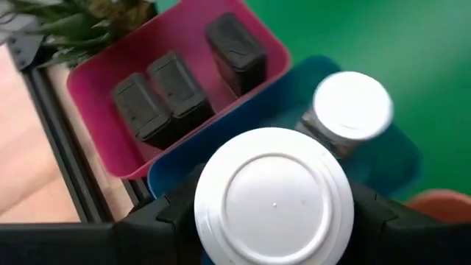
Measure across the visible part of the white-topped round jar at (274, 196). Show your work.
Real size ~ 4.5 cm
Edges: (195, 196), (351, 196)
Size in pixels = 351 - 195 = 156 px
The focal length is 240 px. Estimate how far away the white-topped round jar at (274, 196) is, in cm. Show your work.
Depth = focal length * real size / size in pixels = 240 * 4.5 / 156 = 6.9 cm
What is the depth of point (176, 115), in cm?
19.2
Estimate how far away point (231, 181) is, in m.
0.07
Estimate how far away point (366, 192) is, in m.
0.07
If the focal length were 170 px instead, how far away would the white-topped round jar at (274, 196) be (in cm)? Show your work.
Depth = focal length * real size / size in pixels = 170 * 4.5 / 156 = 4.9 cm
